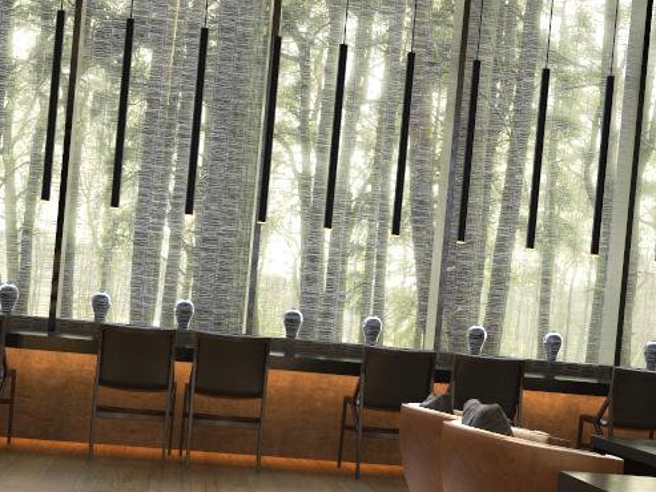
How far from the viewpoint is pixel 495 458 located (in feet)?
13.9

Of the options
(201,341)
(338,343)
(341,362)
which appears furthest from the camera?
(338,343)

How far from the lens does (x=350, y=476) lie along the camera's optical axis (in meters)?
7.24

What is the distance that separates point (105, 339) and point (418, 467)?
260cm

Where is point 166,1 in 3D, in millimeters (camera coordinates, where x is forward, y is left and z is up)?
(9254, 1242, 1871)

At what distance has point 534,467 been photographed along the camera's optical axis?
164 inches

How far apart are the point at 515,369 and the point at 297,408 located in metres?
1.54

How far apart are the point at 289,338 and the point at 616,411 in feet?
9.19

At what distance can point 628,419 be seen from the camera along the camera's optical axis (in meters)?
7.50

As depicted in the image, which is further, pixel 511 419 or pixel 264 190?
pixel 264 190

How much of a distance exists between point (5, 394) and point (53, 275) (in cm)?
147

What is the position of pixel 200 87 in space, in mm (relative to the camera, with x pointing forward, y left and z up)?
(8002, 857, 1058)

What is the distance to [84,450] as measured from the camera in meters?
7.39

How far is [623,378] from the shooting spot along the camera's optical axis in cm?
746

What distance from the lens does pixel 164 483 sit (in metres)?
6.28

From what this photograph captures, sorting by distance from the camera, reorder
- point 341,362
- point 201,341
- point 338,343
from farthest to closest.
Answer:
1. point 338,343
2. point 341,362
3. point 201,341

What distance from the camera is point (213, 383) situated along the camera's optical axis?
717cm

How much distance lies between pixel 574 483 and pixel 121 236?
1875 cm

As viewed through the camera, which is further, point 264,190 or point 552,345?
point 552,345

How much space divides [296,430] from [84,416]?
1418 mm

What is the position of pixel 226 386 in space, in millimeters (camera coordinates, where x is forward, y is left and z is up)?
(7176, 620, -862)

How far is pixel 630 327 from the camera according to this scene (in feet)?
31.5

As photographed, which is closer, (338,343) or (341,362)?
(341,362)
